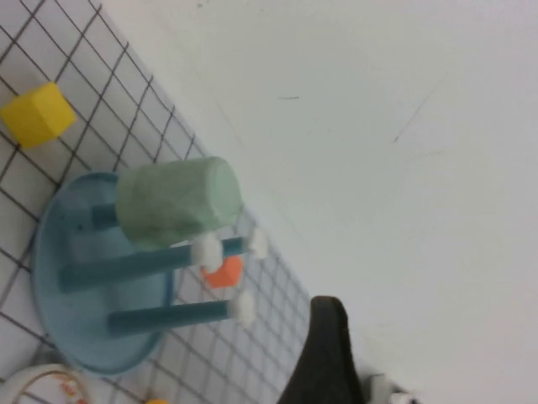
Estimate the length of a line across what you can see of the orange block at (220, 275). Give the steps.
True span ≈ 5.6 cm
Endpoints: (207, 281), (242, 266)
Span in pixels = √((242 − 207)² + (281 − 266)²) = 38 px
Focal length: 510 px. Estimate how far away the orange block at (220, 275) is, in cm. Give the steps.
Depth = focal length × true span / span in pixels = 510 × 5.6 / 38 = 75.2 cm
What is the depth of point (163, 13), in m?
0.589
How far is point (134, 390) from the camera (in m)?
0.521
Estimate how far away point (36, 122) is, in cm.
42.6
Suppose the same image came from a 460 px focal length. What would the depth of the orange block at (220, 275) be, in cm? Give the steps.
Depth = focal length × true span / span in pixels = 460 × 5.6 / 38 = 67.8 cm
